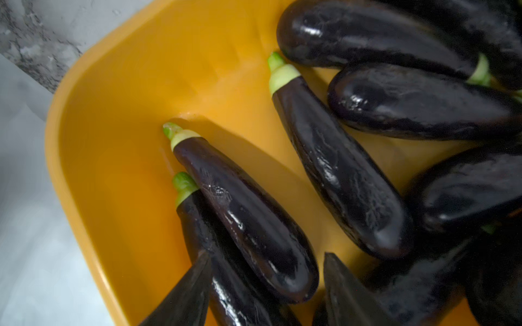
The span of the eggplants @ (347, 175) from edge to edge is 38 mm.
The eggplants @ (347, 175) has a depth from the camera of 115 mm.
